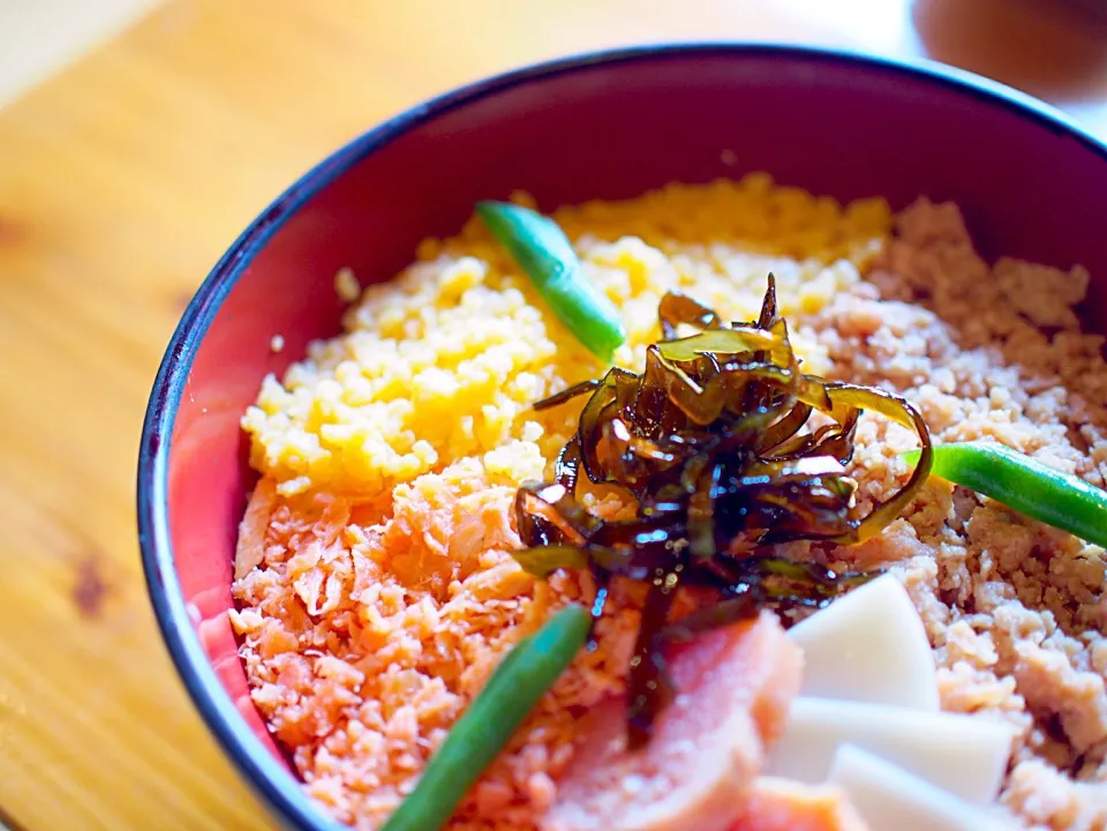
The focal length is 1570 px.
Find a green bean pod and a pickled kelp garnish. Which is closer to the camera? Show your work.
Green bean pod: at (556, 275), depth ~ 18.9 cm
Pickled kelp garnish: at (709, 483), depth ~ 15.9 cm
Compare the depths: 15.9 < 18.9
Answer: pickled kelp garnish
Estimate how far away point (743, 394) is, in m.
0.168
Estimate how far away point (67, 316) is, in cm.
21.3
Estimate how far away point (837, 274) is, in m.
0.195
